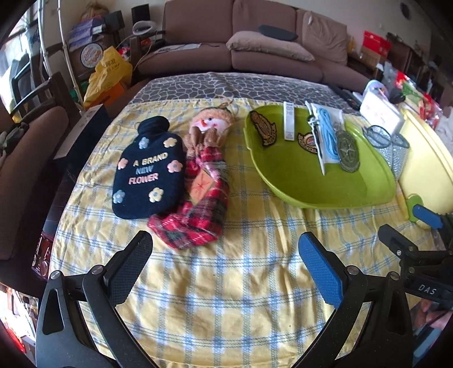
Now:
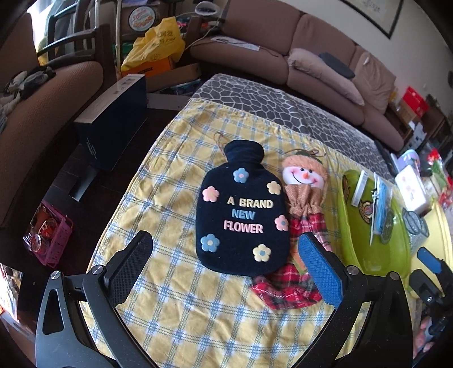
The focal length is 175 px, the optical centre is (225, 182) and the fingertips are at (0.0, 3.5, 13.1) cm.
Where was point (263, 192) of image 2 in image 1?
[160, 148]
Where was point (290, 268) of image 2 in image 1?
[186, 204]
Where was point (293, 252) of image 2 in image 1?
[190, 190]
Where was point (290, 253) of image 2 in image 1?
[186, 192]
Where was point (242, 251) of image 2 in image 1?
[141, 197]
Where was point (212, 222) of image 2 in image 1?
[121, 182]
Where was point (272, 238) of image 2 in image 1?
[165, 180]
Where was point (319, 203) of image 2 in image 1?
[214, 140]
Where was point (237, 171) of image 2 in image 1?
[141, 141]
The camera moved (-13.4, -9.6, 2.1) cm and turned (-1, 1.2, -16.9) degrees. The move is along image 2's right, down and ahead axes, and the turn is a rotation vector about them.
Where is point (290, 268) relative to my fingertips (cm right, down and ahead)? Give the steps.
Match in image 1: (186, 204)
Lens distortion: too large to triangulate
Estimated depth ≈ 18.4 cm
Right of the camera ≈ 7.9 cm
Down from the camera ≈ 10.4 cm
From the fingertips = (right, down, depth) − fingertips = (7.9, 10.4, 18.4) − (0.0, 3.5, 13.1) = (7.9, 6.9, 5.3) cm
Is that point where the fingertips would close? no
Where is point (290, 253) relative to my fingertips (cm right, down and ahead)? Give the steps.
Match in image 1: (186, 192)
Lens distortion: large, but it mostly cancels out here
Corrected for the turn = (186, 192) rotated by (1, -1.2, 16.9) degrees = (181, 177)
Parallax in x = 181 − 290 = -109 px
Pixels from centre = 181 − 225 = -44 px
Depth = (focal length × move right − pixels from centre × move ahead) / parallax = (175 × (-13.4) − (-44) × 2.1) / (-109) = (-2345 − (-92.4)) / (-109) = -2252.6 / (-109) = 20.7 cm
Right of the camera ≈ 8.6 cm
Down from the camera ≈ 9.3 cm
From the fingertips = (right, down, depth) − fingertips = (8.6, 9.3, 20.7) − (0.0, 3.5, 13.1) = (8.6, 5.8, 7.6) cm
Is that point where the fingertips would close? no
